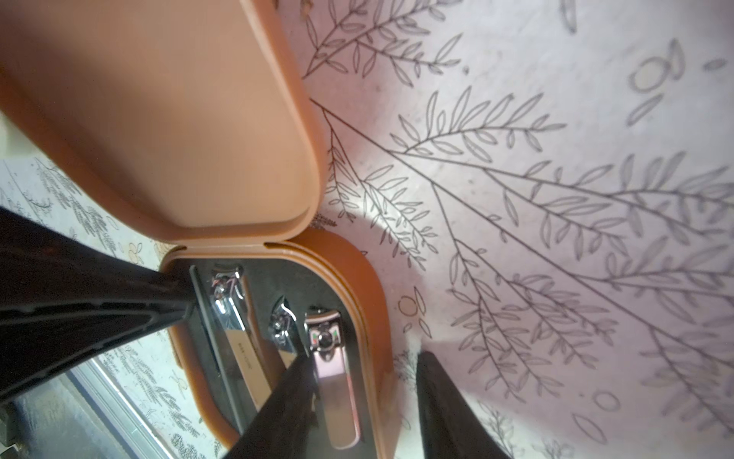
depth reading for the grey file seen at <210, 322>: 11.4 cm
the point at <336, 199> range from camera: 9.4 cm
the point at <612, 328> depth estimate: 7.1 cm
